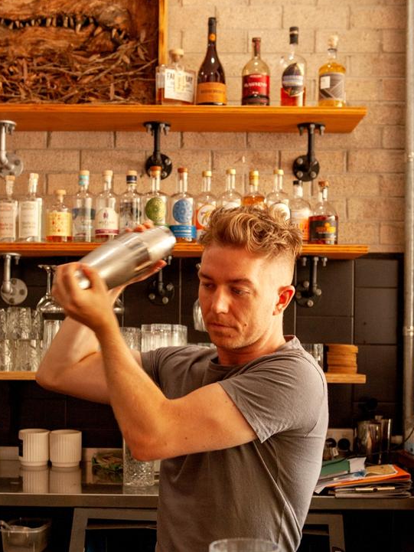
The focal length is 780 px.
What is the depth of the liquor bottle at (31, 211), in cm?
289.1
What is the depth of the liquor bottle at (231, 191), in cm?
293.8
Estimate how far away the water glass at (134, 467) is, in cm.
263.9
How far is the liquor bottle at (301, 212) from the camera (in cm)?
294.9
